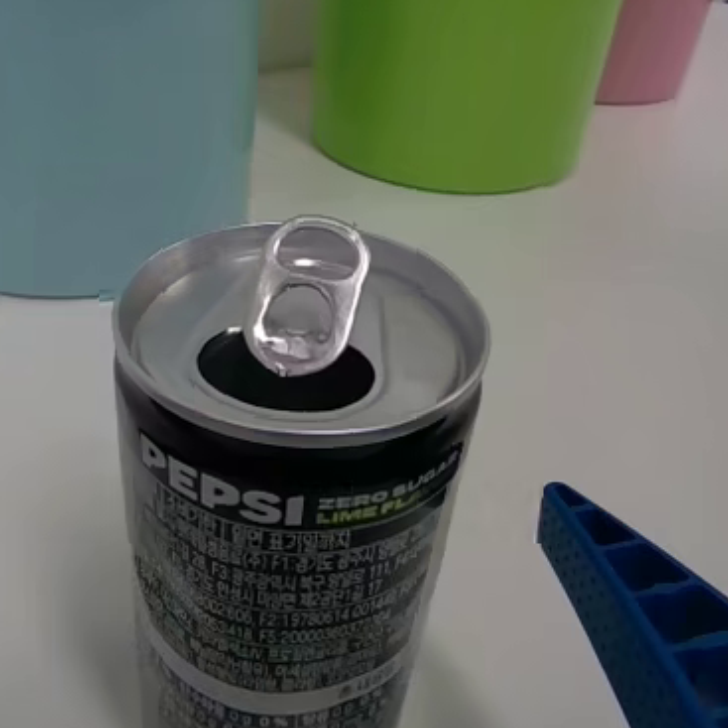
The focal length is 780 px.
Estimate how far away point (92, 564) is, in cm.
19.3
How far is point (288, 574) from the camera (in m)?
0.10
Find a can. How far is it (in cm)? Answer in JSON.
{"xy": [292, 451], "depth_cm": 9.1}
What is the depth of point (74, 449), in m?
0.23
